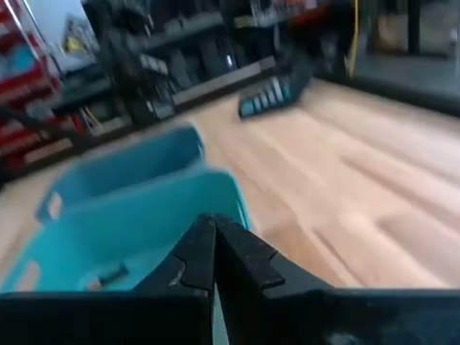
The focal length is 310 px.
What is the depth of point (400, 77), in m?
2.533
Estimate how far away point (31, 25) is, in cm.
218.7
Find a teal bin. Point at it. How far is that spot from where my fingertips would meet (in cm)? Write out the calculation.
Where the fingertips would meet: pixel (217, 226), depth ≈ 10.9 cm
Teal bin: pixel (165, 153), depth ≈ 44.2 cm
Ahead = object depth - fingertip depth = 44.2 - 10.9 = 33.3 cm
Right of the fingertips ≈ -4.1 cm
Down from the fingertips ≈ -4.6 cm
Total distance = √(ahead² + right² + down²) = √(33.3² + (-4.1)² + (-4.6)²) = 33.9 cm
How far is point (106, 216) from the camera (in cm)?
31.5
